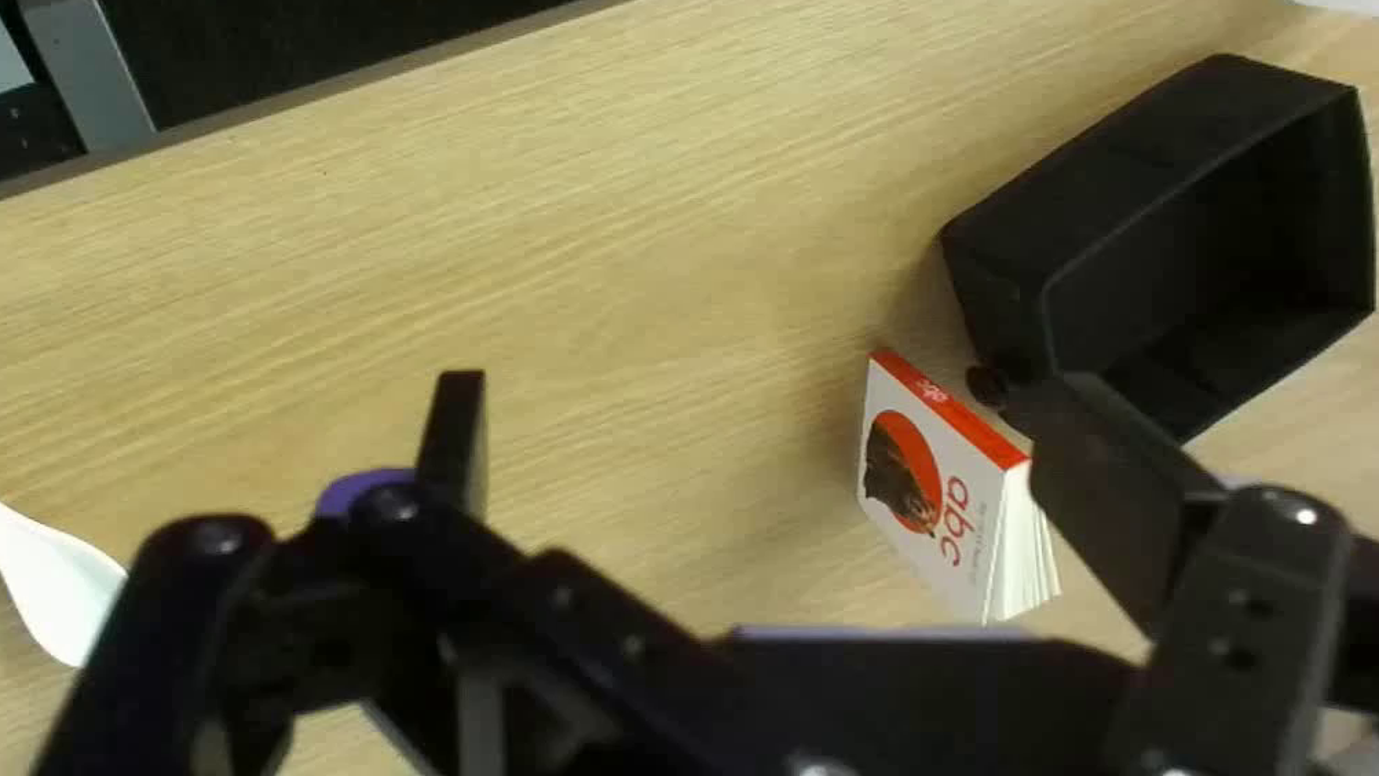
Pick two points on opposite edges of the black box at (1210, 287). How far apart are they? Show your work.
Real size ~ 15.9 cm
Opposite edges: (1099, 121), (1273, 381)
Apparent size = sqrt((1273 - 1099)**2 + (381 - 121)**2) = 313 px
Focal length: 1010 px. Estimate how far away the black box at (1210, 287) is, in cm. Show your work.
Depth = focal length * real size / apparent size = 1010 * 15.9 / 313 = 51.3 cm
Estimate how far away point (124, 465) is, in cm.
41.3
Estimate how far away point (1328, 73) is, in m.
0.514
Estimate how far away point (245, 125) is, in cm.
37.3
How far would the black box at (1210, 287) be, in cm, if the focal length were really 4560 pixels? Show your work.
Depth = focal length * real size / apparent size = 4560 * 15.9 / 313 = 231.6 cm
